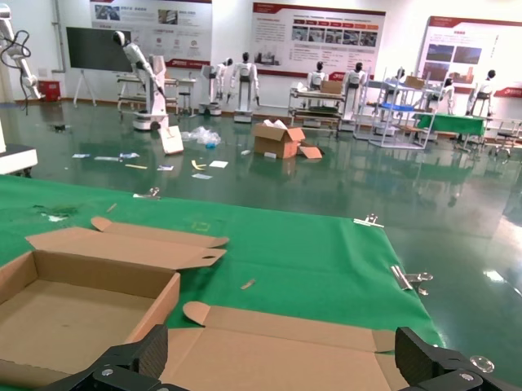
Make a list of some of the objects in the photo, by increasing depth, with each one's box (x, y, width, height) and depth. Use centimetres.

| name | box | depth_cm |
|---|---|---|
| flattened cardboard box | [161, 302, 247, 89] | 40.7 |
| flattened cardboard box | [0, 217, 228, 171] | 48.8 |
| metal binder clip | [391, 266, 42, 30] | 60.1 |
| flattened cardboard box | [253, 124, 52, 35] | 430.5 |
| clear plastic bag | [181, 126, 40, 19] | 505.0 |
| wall poster | [418, 16, 104, 82] | 600.0 |
| wall poster | [250, 2, 135, 78] | 651.4 |
| black display screen | [67, 27, 65, 45] | 662.7 |
| wall poster | [91, 0, 121, 68] | 666.2 |
| red box | [38, 81, 23, 21] | 695.6 |

